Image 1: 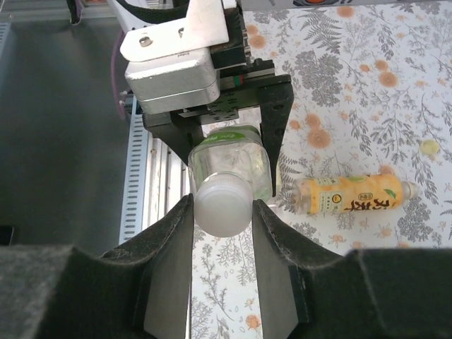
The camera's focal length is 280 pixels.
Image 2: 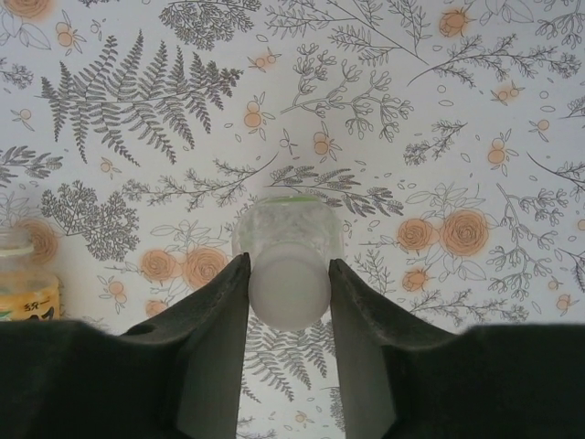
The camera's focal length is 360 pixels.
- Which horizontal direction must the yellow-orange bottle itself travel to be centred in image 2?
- Right.
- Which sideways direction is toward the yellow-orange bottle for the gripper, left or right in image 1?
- Right.
